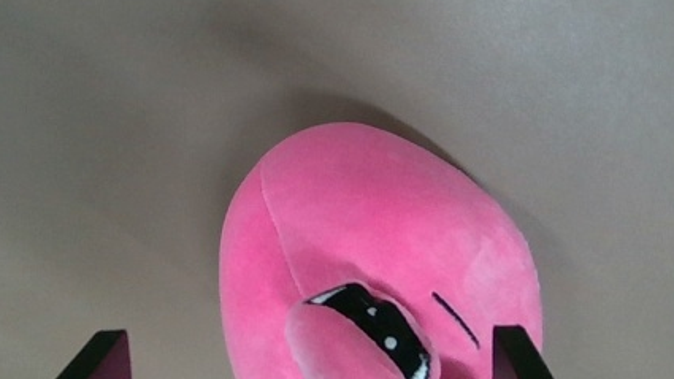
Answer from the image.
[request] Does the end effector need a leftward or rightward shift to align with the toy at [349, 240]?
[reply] Right.
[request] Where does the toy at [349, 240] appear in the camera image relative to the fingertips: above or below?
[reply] Above.
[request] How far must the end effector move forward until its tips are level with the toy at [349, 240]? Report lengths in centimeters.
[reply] 9 centimeters.
